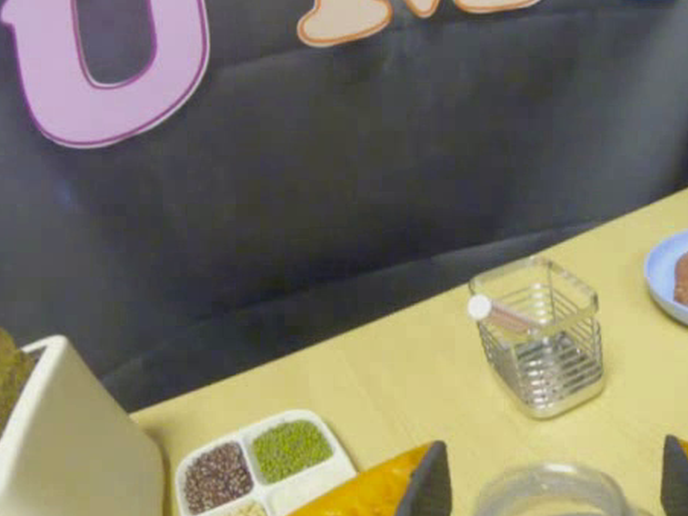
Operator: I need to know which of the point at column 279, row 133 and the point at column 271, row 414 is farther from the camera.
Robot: The more distant is the point at column 279, row 133.
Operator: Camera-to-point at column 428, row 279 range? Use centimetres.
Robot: I'd estimate 67.7 cm.
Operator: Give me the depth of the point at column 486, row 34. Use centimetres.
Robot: About 56.9 cm from the camera.
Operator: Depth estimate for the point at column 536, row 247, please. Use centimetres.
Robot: About 70.0 cm.
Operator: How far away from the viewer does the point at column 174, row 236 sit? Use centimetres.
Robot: Roughly 57.6 cm.
